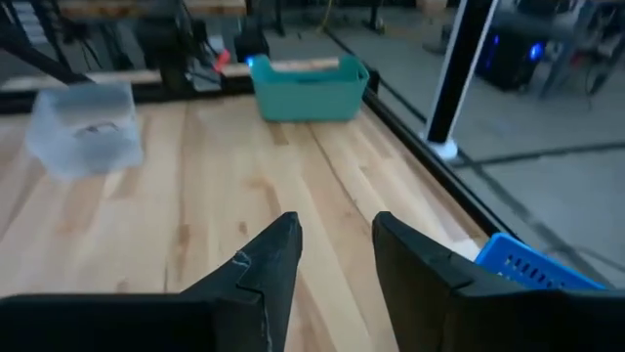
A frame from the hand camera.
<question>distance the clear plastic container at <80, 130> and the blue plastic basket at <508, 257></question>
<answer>63.1 cm</answer>
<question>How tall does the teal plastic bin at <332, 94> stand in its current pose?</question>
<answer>7.7 cm</answer>
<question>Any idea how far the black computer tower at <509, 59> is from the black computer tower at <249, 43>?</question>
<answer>222.1 cm</answer>
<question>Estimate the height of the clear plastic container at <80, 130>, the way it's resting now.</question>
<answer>6.3 cm</answer>
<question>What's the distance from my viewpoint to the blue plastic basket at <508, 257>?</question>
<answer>29.7 cm</answer>
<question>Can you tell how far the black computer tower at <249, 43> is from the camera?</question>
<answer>206.4 cm</answer>
